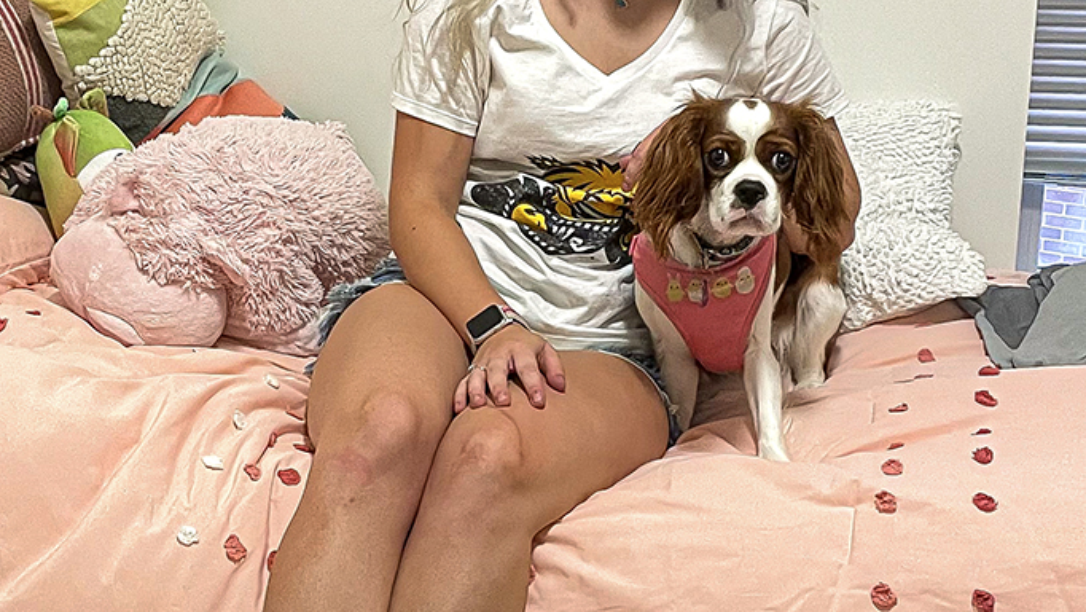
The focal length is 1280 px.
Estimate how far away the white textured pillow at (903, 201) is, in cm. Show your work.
Opposite edges: (903, 100), (916, 312)
True size ≈ 32.9 cm
Size in pixels = √((916 − 903)² + (312 − 100)²) = 212 px
Distance from the camera = focal length × true size / size in pixels = 1280 × 32.9 / 212 = 198.6 cm
